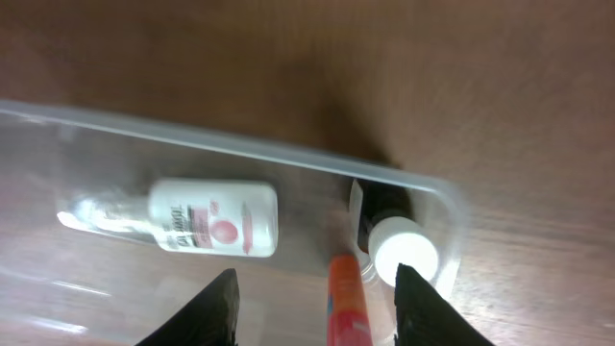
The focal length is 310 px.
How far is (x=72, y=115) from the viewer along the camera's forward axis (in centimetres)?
27.0

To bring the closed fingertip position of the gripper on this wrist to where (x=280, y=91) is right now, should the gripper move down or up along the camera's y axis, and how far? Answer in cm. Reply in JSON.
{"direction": "up", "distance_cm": 10.0}

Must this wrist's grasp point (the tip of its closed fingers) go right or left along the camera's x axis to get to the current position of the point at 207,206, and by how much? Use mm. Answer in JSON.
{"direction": "left", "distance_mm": 76}

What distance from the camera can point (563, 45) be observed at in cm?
23.0

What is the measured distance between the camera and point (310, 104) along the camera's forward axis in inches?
9.94

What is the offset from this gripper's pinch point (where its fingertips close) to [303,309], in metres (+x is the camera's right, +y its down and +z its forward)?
(-0.001, 0.093, 0.194)

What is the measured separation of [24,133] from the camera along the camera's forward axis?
27.7 centimetres

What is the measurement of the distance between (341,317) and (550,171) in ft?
0.665

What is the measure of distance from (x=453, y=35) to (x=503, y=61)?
4.3cm

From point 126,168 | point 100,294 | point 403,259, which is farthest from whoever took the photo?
point 100,294

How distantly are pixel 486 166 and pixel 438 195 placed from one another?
44 millimetres

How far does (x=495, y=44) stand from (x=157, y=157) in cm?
28.8

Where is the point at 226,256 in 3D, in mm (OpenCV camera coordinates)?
(-71, 77, 284)

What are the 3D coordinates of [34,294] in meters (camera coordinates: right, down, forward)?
(-0.271, 0.123, 0.310)

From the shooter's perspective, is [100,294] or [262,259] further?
[100,294]

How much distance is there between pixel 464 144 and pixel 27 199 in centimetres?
39.3

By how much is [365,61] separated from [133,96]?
0.195 m

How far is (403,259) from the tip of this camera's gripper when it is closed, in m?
0.074

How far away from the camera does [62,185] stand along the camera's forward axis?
284 mm

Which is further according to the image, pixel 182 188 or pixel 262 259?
pixel 262 259

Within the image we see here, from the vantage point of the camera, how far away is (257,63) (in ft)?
0.819

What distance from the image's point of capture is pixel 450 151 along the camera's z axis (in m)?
0.251

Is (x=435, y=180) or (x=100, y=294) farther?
(x=100, y=294)

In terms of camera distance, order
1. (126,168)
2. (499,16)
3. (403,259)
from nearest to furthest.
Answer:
(403,259) → (499,16) → (126,168)

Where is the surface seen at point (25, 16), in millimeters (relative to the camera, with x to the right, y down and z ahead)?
(-232, -129, 257)

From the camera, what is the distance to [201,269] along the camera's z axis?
0.948ft

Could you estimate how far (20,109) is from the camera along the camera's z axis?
273 mm
